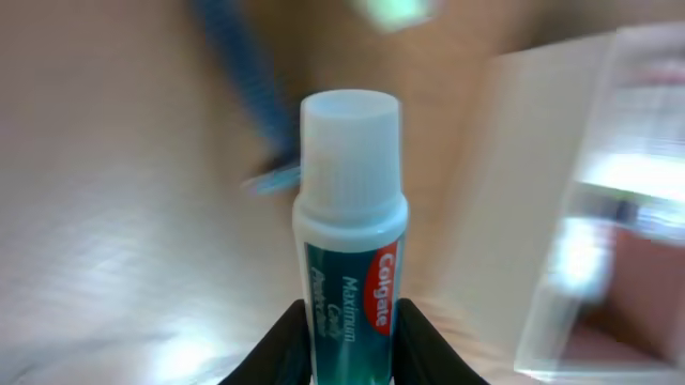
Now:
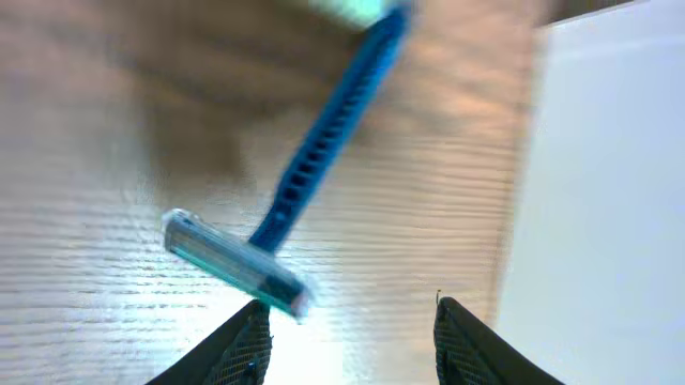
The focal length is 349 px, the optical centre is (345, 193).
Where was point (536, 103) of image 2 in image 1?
[492, 101]
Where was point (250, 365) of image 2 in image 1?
on the gripper
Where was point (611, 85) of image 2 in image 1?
[535, 88]
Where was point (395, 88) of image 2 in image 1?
[407, 64]
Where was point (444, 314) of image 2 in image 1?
on the gripper
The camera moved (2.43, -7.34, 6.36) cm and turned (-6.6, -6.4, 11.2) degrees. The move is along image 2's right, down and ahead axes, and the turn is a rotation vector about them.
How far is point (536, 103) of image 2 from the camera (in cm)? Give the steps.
Same point in image 1: (492, 101)
Lens distortion: small
With the camera's turn undone = (492, 101) rotated by (6.6, 6.4, -11.2) degrees = (521, 16)
Disparity in y = 16 - 103 = -87 px
Pixels from centre = 16 - 193 = -177 px
Depth = (focal length * move down - pixels from centre * move ahead) / disparity = (349 * (-7.34) - (-177) * 6.36) / (-87) = (-2561.66 - (-1125.72)) / (-87) = -1435.94 / (-87) = 16.5 cm
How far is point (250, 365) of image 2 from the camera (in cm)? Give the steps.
Same point in image 1: it moves with the camera, so can't triangulate
Depth by eye: about 8.0 cm
